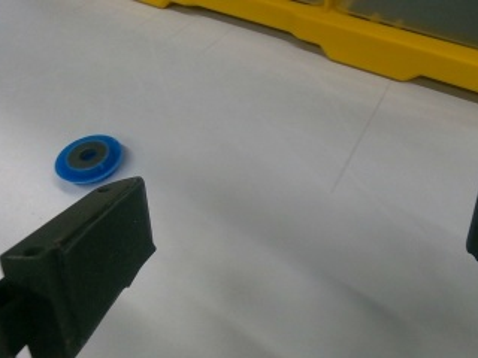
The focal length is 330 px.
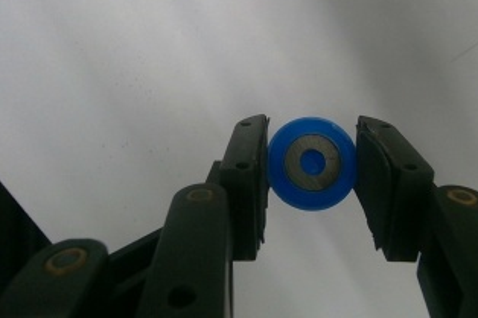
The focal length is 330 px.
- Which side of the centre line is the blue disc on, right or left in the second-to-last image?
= left
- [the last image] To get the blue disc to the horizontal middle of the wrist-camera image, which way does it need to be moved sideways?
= left
